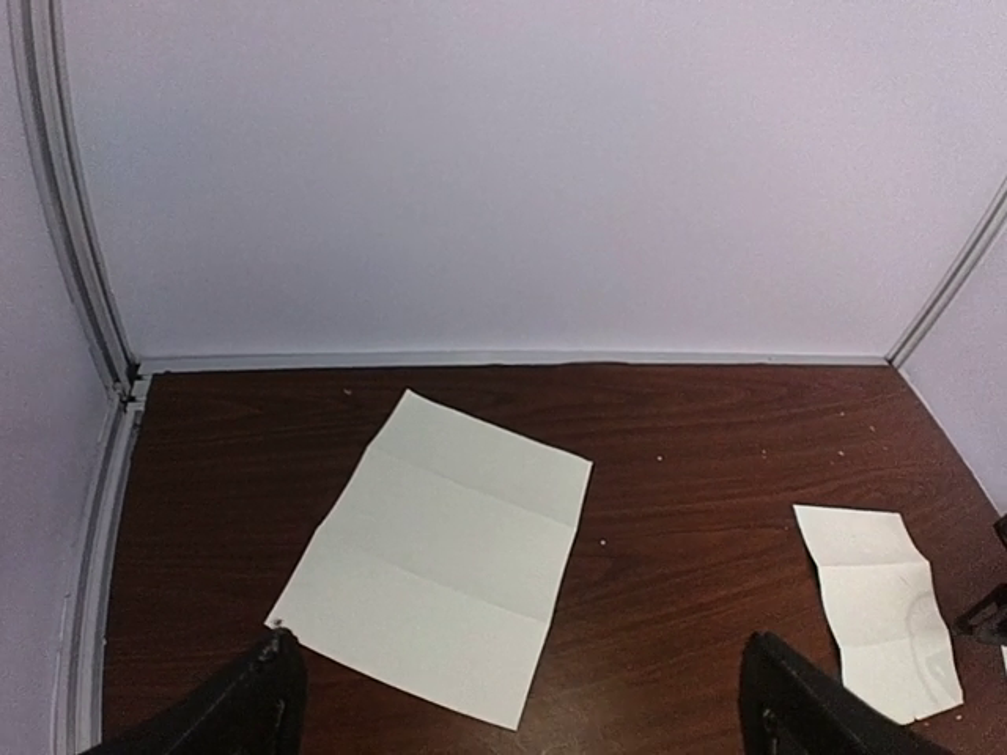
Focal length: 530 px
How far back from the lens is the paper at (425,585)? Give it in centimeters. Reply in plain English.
Relative to the camera, the paper at (425,585) sits at a depth of 36.9 centimeters.
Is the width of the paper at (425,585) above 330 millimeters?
No.
